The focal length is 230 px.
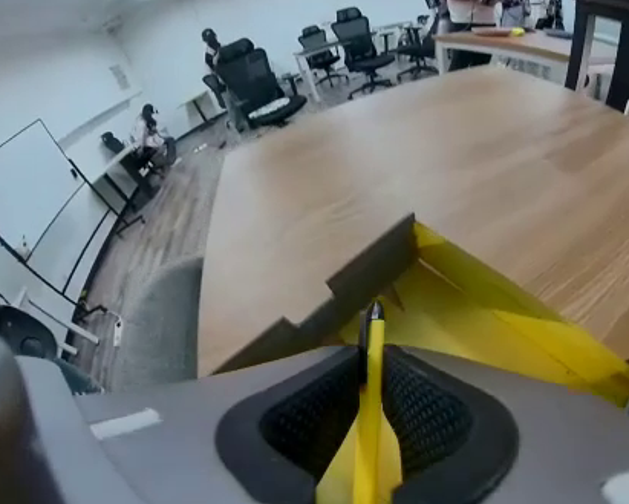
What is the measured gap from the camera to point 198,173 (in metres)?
2.996

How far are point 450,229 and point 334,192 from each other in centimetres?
15.5

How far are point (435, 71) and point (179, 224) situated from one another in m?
3.817

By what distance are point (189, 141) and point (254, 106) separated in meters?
3.469

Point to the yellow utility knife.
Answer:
[366,454]

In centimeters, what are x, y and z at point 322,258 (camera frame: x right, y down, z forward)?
(0.8, 0.6, 23.7)

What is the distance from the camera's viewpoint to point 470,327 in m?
0.145

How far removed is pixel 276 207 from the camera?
0.321m

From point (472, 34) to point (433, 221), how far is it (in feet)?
5.210

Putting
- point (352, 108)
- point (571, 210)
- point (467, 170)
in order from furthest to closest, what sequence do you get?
point (352, 108)
point (467, 170)
point (571, 210)

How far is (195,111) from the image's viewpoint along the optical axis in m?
4.665

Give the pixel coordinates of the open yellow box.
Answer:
(510,324)

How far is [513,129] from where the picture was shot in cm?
23.9

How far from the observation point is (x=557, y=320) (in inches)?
3.45

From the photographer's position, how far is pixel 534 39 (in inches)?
22.11

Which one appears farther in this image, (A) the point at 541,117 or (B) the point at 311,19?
(B) the point at 311,19

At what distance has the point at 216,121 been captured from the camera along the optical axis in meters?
4.895

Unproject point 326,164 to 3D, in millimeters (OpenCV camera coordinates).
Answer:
(16, -133, 341)

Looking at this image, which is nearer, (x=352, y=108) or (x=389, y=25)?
(x=352, y=108)

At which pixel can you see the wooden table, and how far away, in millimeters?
(495,163), 218 millimeters
